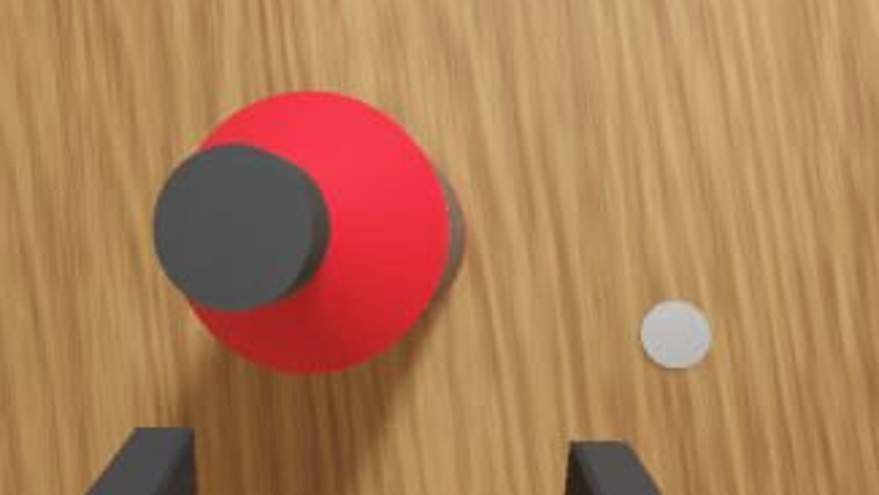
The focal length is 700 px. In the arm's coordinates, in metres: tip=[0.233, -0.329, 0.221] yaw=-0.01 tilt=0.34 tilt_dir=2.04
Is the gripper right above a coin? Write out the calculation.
Coin: pixel (674, 334)
Spot straight below the gripper: (448, 340)
Error right in the picture ≈ 0.082 m
Error up in the picture ≈ 0.007 m
Picture right, in the arm's axes = (cos(yaw), sin(yaw)) = (cos(-0.01), sin(-0.01)) = (1.000, -0.010)
Picture up, in the arm's axes = (-sin(yaw), cos(yaw)) = (0.010, 1.000)
Move = error right × picture right + error up × picture up = 0.082 × (1.000, -0.010) + 0.007 × (0.010, 1.000) = (0.082, 0.006) m
New position = tip + move = (0.233, -0.329) + (0.082, 0.006) = (0.315, -0.323) m
Length of the move = √(0.082² + 0.006²) = 0.082 m
Lined up (within 0.02 m)? 0.082 ≥ 0.02, so no
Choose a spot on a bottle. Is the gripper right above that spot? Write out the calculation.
Bottle: pixel (277, 231)
Spot straight below the gripper: (448, 340)
Error right in the picture ≈ -0.019 m
Error up in the picture ≈ 0.039 m
Picture right, in the arm's axes = (cos(yaw), sin(yaw)) = (cos(-0.01), sin(-0.01)) = (1.000, -0.010)
Picture up, in the arm's axes = (-sin(yaw), cos(yaw)) = (0.010, 1.000)
Move = error right × picture right + error up × picture up = -0.019 × (1.000, -0.010) + 0.039 × (0.010, 1.000) = (-0.019, 0.039) m
New position = tip + move = (0.233, -0.329) + (-0.019, 0.039) = (0.214, -0.290) m
Length of the move = √((-0.019)² + 0.039²) = 0.043 m
Lined up (within 0.02 m)? 0.043 ≥ 0.02, so no
